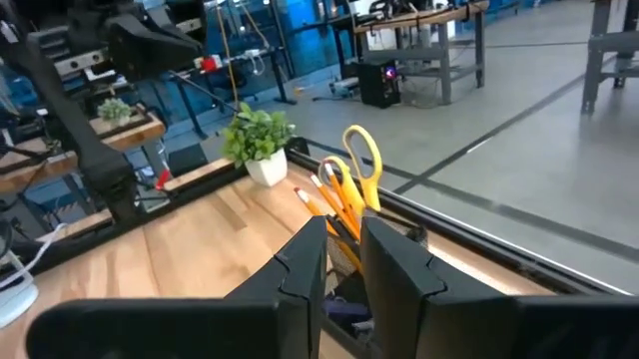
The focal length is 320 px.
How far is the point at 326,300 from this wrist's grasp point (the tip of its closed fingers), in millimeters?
275

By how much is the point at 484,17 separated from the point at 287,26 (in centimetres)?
264.0

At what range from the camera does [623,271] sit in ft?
4.034

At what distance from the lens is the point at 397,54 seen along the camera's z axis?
341.1 cm

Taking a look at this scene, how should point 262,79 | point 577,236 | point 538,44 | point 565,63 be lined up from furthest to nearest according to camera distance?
point 262,79
point 538,44
point 565,63
point 577,236

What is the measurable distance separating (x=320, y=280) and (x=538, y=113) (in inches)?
120.27

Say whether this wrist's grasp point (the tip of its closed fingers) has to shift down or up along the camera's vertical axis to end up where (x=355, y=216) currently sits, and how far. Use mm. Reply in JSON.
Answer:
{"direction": "down", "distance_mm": 27}

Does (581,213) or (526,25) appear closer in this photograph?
(581,213)

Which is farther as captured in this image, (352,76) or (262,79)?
(262,79)

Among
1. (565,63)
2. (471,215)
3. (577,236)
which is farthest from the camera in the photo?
(565,63)

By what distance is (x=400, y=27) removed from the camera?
3.168 m

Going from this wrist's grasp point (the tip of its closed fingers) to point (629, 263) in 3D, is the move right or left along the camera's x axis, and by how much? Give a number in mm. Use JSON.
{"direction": "right", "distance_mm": 1203}

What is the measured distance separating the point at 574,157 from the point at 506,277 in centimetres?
208.0

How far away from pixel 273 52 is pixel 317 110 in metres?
1.112

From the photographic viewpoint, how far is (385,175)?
89.76 inches

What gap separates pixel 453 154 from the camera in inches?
91.25

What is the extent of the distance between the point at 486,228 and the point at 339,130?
191.9 cm

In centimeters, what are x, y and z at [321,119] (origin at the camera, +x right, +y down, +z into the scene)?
(5.1, -65.3, 373.9)

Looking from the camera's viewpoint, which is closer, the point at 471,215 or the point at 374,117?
the point at 471,215

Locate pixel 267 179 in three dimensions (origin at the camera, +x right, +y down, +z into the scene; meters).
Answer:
(-0.104, 0.006, 0.675)

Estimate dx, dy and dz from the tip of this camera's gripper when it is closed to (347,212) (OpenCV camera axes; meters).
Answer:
(0.024, 0.023, 0.260)

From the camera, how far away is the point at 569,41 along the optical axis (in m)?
3.764

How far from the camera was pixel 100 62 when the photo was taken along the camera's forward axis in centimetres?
31.1

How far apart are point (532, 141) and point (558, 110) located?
570 millimetres

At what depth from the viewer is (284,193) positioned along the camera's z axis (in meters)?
0.649

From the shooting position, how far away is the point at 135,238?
0.631 meters

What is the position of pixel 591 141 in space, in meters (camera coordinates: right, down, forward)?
(1.739, -0.221, 2.039)
